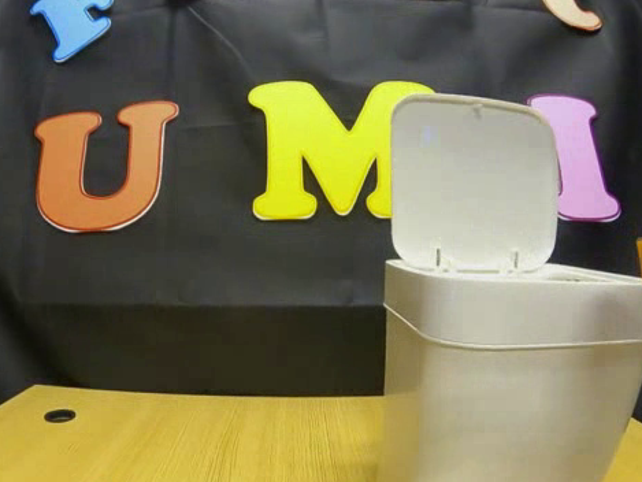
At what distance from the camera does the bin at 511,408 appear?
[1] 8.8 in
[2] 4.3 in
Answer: 1
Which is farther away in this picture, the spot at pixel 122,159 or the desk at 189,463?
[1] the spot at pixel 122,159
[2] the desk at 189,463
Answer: 1
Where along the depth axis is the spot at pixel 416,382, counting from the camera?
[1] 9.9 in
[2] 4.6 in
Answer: 1
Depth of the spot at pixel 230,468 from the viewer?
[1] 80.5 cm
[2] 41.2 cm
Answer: 2
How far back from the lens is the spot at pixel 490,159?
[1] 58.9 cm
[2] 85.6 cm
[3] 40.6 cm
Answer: 3
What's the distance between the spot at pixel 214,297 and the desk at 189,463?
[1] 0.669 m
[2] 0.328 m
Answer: 2
